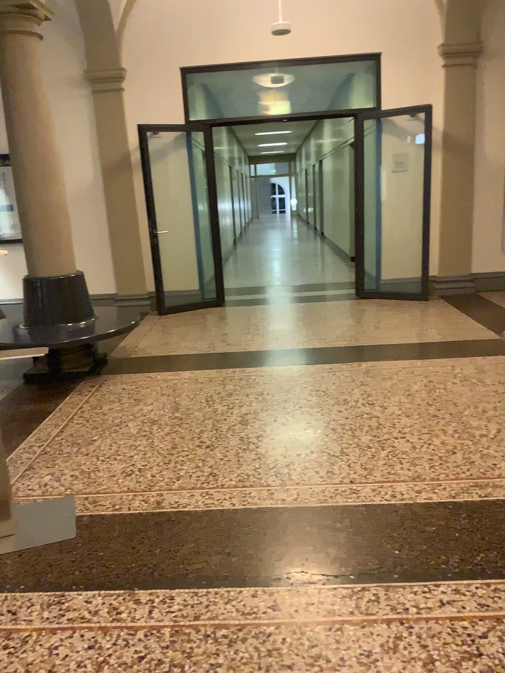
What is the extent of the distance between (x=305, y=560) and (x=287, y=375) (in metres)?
2.28

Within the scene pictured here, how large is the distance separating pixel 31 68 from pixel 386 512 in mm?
4207

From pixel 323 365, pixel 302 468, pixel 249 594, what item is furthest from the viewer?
pixel 323 365

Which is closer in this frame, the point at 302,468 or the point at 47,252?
the point at 302,468

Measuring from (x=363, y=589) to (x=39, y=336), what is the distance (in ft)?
11.6

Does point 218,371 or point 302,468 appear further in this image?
point 218,371

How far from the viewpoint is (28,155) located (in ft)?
14.8

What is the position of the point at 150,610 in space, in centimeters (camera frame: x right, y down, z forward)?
(-37, 102, 203)

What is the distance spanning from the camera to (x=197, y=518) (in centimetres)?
259

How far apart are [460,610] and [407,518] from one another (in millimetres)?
568

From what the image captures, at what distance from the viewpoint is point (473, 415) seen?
3.49 meters

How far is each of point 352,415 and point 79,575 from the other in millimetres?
2000

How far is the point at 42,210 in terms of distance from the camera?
4.65 meters

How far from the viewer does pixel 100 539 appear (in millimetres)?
2467

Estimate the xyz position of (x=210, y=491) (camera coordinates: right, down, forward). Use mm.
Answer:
(-207, 822, 2820)

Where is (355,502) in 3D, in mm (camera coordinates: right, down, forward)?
(492, 821, 2645)

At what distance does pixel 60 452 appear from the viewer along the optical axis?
3.36 m

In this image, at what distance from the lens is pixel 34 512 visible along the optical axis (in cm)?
269

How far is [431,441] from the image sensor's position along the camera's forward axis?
3.19 metres

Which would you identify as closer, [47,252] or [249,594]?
[249,594]

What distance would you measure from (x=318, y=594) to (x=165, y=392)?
8.00 ft

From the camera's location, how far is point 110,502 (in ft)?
9.10

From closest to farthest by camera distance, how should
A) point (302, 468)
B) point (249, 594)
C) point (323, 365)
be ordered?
point (249, 594) < point (302, 468) < point (323, 365)
